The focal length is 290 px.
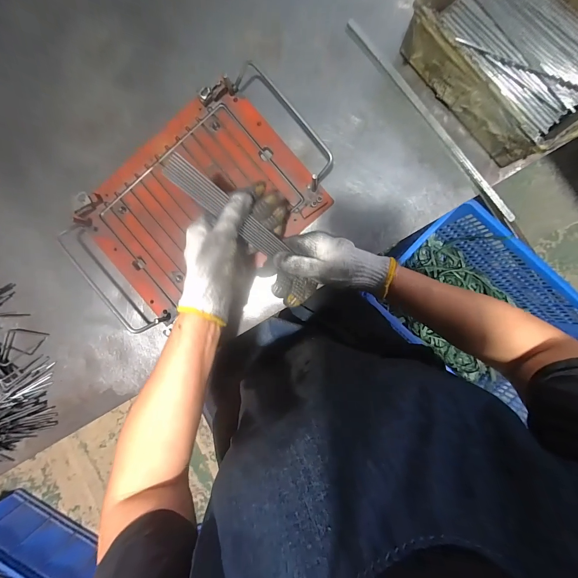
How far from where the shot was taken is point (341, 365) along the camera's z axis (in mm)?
302

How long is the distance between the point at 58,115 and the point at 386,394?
0.586 m

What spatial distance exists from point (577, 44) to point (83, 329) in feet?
2.490

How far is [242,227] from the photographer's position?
1.095 ft

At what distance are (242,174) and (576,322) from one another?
1.041m

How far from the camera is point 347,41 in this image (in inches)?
16.07

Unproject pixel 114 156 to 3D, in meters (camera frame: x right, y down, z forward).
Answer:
(-0.265, -0.202, 0.435)

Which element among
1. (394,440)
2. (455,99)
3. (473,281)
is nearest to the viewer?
(394,440)

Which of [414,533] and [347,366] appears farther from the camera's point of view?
[347,366]

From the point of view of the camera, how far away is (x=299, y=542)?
7.00 inches

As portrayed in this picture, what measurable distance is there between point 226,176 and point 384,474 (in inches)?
15.49

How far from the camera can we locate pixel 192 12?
42.8 centimetres

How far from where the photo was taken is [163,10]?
0.424m

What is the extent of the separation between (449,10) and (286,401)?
52.5 centimetres

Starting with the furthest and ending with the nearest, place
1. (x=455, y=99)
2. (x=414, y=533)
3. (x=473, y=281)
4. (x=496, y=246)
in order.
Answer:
(x=473, y=281) > (x=496, y=246) > (x=455, y=99) > (x=414, y=533)

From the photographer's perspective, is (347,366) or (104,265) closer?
(347,366)

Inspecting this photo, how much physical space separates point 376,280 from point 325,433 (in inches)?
6.97

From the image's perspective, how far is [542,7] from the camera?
0.350 meters

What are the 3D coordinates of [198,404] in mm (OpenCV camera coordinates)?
(-98, 126, 313)

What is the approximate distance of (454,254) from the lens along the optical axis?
40.66 inches

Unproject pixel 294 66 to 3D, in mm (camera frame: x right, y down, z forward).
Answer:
(7, -321, 413)

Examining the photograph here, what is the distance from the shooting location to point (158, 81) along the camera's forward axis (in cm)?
43.5

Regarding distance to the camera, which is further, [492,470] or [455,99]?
[455,99]
